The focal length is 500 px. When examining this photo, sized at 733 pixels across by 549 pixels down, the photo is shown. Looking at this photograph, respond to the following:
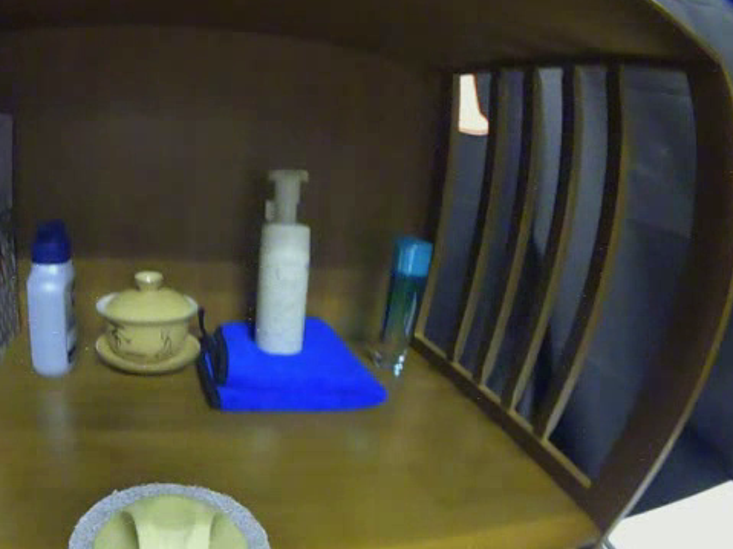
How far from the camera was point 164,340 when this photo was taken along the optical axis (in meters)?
0.357

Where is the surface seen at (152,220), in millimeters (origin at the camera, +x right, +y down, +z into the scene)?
(-196, -64, 445)

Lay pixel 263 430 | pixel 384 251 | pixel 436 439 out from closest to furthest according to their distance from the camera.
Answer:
1. pixel 263 430
2. pixel 436 439
3. pixel 384 251

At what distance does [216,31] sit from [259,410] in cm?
40.5

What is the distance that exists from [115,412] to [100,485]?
0.088 metres

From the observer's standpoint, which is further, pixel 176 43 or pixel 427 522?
pixel 176 43

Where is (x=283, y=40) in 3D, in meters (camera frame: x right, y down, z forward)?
(-0.052, -0.274, 0.454)

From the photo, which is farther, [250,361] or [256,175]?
[256,175]

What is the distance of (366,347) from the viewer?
53.5cm

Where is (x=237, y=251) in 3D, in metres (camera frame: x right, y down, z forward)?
(-0.125, -0.027, 0.487)

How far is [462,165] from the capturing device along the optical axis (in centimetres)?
51.6

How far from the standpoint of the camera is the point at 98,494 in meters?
0.212

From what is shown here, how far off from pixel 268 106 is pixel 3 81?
9.87 inches

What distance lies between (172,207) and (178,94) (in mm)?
130

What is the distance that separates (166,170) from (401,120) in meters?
0.253

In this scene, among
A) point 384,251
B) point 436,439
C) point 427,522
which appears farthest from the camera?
point 384,251

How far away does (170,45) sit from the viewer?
0.412 metres

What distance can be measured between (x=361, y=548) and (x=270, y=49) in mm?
482

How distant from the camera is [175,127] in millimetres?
433

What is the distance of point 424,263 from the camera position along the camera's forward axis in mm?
462

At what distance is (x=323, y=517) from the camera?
24.3 cm

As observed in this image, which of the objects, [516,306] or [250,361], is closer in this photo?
[250,361]

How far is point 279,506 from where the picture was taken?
0.244 meters
